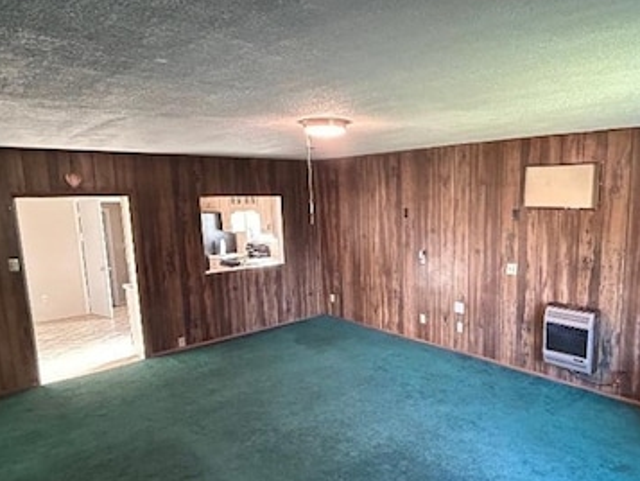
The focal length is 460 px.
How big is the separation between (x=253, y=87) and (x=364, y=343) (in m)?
4.31

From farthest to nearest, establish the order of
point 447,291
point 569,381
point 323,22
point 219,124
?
point 447,291 → point 569,381 → point 219,124 → point 323,22

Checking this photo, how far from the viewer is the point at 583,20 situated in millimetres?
1422

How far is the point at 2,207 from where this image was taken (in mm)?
5096

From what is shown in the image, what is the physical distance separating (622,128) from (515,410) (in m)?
2.66

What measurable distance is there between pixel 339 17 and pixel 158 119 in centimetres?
223

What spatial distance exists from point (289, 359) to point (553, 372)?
3.01m

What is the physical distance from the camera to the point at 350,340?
244 inches

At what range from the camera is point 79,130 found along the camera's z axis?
388 centimetres

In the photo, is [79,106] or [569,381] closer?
[79,106]

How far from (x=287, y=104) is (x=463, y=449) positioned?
9.00ft

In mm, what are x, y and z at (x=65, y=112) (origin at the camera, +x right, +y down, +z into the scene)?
(-1493, -752, 3089)

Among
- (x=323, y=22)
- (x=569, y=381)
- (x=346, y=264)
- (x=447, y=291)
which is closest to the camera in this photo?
(x=323, y=22)

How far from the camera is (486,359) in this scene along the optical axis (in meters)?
5.05

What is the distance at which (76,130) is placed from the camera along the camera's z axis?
12.7 ft

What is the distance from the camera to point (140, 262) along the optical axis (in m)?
5.94

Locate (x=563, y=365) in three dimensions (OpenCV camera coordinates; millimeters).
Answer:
(2389, 1222, 4133)

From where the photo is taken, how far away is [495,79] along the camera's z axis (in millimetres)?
2201

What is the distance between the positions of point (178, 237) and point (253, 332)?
1739mm

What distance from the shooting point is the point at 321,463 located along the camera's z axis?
3.30m

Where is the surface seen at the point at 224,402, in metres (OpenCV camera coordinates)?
(-0.87, 1.58, 4.51)

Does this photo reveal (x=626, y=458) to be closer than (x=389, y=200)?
Yes

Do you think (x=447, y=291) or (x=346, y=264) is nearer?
(x=447, y=291)
